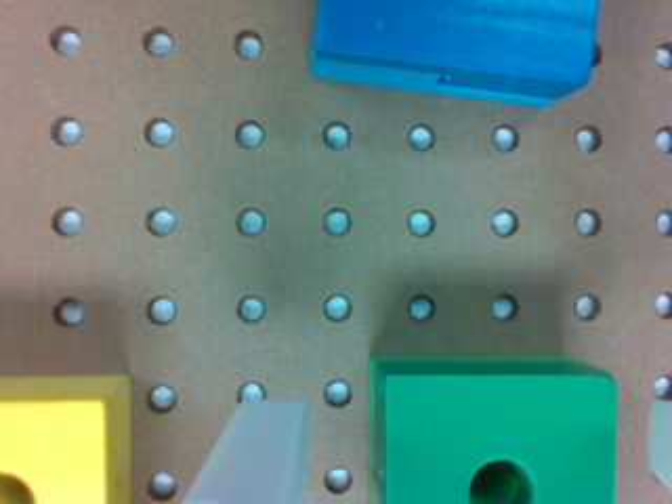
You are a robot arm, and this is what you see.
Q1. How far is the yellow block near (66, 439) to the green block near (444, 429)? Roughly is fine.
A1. about 9 cm

